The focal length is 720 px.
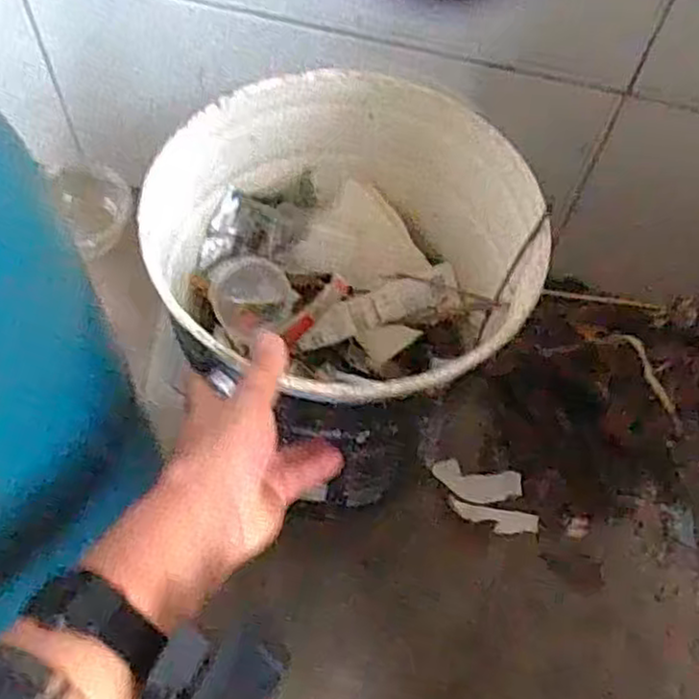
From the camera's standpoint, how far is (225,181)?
0.639m

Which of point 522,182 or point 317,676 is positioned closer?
point 522,182

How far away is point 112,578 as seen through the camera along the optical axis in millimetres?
298

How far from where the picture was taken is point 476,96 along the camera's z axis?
30.05 inches

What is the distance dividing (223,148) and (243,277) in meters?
0.165

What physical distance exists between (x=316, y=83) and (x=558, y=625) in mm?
569

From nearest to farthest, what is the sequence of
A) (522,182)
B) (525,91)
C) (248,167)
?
1. (522,182)
2. (248,167)
3. (525,91)

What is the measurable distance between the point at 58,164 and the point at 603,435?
710mm

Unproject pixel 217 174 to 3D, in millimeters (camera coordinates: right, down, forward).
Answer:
(-114, -151, 623)

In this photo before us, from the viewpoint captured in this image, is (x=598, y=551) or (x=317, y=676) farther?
(x=598, y=551)

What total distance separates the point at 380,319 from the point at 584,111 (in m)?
0.312

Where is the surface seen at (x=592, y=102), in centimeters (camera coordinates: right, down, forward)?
(24.9, -25.3, 73.9)

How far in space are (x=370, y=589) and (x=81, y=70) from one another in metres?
0.641

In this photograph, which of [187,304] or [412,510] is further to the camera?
[412,510]

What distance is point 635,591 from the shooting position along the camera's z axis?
736 millimetres

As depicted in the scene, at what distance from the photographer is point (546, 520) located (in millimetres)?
763

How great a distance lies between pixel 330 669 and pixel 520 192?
0.461m

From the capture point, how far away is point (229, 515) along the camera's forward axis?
0.358 meters

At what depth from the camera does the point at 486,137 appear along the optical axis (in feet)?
1.923

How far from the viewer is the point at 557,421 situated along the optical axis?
0.781 meters

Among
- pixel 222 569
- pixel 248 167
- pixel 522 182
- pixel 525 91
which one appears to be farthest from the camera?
pixel 525 91

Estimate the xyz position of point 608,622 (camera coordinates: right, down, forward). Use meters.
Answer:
(0.261, 0.276, 0.728)

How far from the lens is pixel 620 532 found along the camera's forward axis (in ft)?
2.473
